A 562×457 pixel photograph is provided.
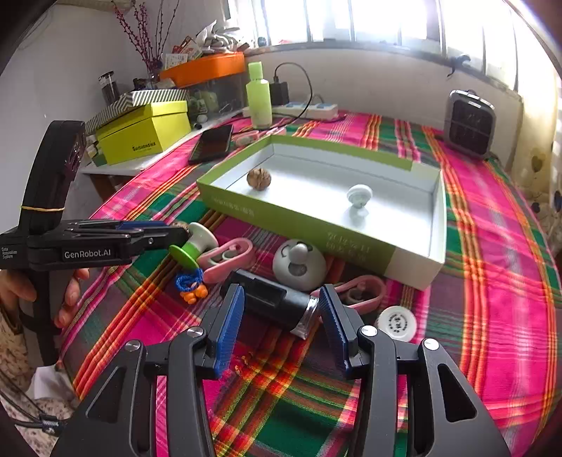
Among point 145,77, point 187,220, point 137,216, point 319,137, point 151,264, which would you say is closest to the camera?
point 151,264

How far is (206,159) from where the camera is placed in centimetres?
34.1

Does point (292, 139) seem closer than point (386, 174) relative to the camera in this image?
No

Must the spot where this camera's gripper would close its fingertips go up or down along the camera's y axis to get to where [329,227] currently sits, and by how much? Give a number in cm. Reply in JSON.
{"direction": "up", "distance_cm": 4.3}

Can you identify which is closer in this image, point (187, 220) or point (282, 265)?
point (282, 265)

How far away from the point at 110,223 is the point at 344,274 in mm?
224

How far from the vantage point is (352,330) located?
0.08 m

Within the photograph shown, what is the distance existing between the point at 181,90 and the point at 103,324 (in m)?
0.59

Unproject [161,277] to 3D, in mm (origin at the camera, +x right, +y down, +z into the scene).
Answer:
(-111, 39, 179)

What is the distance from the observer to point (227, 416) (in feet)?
0.31

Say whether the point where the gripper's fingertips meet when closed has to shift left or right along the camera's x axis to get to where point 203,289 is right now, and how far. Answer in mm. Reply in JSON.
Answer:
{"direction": "left", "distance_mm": 60}

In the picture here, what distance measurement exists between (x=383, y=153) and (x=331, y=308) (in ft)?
0.70

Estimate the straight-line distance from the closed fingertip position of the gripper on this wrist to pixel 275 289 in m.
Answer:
0.007

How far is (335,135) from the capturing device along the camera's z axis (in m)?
0.36

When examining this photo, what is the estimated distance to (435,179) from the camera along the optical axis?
200mm

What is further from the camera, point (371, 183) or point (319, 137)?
point (319, 137)

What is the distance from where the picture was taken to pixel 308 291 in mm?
153

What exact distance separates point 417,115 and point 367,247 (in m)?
0.60

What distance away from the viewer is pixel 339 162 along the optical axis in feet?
0.88

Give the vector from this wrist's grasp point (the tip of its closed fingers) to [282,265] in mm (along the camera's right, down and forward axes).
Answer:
(1, -16, 22)

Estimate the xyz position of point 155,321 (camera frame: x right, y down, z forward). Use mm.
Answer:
(-101, 70, 146)

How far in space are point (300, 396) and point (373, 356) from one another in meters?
0.07

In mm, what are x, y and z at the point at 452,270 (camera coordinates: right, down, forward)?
(152, 31, 144)

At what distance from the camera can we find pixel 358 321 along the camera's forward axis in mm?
84

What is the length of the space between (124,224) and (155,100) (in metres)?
0.41

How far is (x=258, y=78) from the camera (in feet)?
1.20

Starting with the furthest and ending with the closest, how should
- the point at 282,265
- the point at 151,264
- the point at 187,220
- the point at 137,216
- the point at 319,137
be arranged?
the point at 319,137, the point at 137,216, the point at 187,220, the point at 151,264, the point at 282,265
